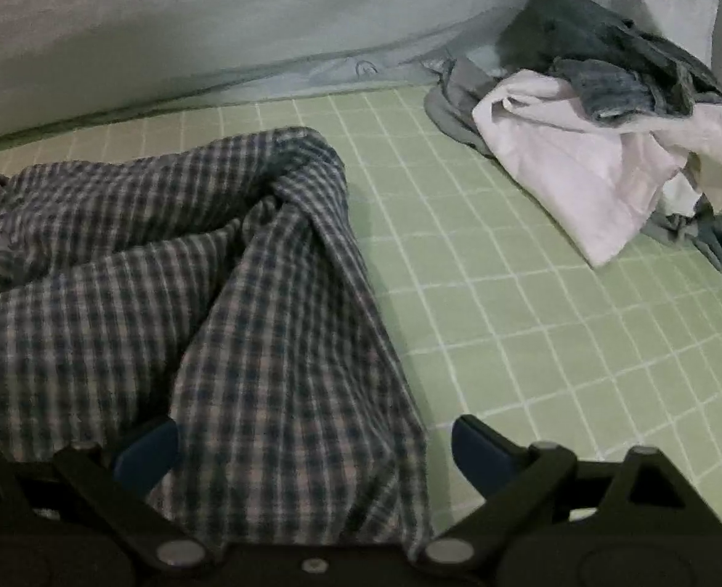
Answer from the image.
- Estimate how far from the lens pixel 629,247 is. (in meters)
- about 0.367 meters
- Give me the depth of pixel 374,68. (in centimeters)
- about 46.3 centimeters
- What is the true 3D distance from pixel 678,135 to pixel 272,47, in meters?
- about 0.402 meters
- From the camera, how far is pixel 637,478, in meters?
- about 0.072 meters
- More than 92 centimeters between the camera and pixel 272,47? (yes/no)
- no
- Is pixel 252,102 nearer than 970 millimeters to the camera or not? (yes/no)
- yes
